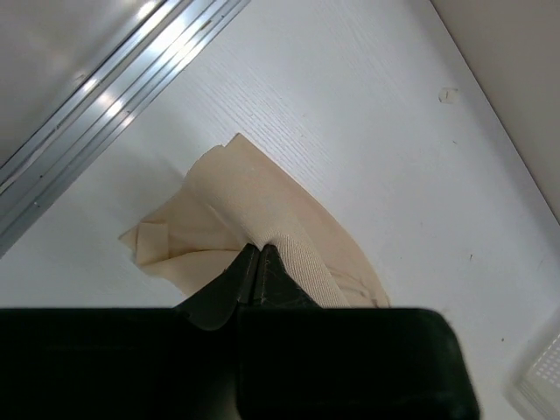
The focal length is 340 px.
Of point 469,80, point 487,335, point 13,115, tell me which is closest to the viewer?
point 13,115

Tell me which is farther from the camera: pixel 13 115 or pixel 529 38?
pixel 529 38

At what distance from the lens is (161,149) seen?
0.39 meters

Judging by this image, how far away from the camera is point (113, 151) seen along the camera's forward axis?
37.6 centimetres

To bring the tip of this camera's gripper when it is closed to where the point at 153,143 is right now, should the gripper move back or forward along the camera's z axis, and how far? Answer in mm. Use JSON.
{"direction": "forward", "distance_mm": 236}

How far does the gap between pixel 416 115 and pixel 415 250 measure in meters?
0.20

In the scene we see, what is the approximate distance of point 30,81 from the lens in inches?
13.51

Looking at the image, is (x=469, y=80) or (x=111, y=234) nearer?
(x=111, y=234)

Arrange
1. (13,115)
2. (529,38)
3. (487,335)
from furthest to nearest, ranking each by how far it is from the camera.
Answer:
(487,335), (529,38), (13,115)

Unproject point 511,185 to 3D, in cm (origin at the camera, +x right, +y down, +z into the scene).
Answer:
(38.9, -4.6, 55.5)

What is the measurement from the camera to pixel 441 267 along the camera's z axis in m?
0.55

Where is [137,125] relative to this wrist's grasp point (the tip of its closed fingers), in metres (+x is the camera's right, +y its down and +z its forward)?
(-0.144, -0.114, 0.227)

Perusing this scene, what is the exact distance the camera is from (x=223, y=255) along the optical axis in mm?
422

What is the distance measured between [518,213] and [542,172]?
0.07 metres

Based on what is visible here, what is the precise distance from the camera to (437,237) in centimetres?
53.4

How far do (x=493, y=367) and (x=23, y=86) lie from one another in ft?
2.79

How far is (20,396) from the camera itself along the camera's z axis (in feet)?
0.10

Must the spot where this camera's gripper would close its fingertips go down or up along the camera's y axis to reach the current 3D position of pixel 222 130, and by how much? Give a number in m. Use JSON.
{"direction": "up", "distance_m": 0.114}

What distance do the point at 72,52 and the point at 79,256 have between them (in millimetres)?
219

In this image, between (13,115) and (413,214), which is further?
(413,214)

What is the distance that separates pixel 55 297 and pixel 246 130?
292 millimetres

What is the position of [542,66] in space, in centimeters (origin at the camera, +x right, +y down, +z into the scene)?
(32.0, -17.5, 40.5)

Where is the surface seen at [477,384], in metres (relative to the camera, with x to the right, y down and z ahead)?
(0.386, 0.324, 0.642)

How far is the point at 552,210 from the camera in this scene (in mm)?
592

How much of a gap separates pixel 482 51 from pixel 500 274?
1.222 ft

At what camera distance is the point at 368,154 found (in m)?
0.47

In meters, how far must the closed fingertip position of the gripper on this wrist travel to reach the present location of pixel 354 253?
0.36
